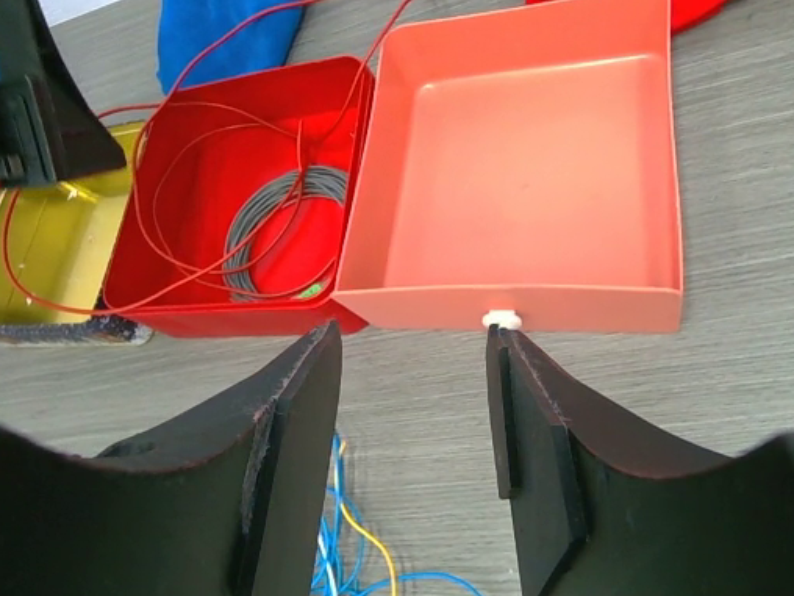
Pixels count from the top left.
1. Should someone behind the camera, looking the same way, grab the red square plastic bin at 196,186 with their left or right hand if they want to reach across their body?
Right
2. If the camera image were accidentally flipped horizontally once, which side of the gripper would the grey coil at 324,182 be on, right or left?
Right
